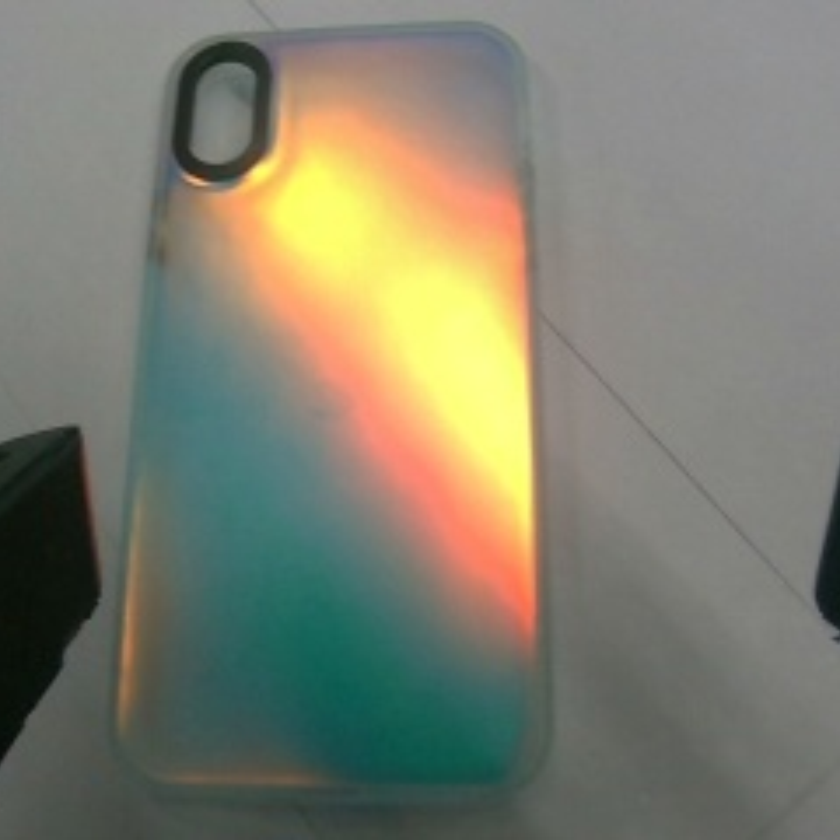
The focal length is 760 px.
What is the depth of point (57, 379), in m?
0.15
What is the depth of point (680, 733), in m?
0.13
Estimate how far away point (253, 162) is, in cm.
15.6
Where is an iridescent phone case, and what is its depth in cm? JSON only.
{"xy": [330, 652], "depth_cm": 13.4}
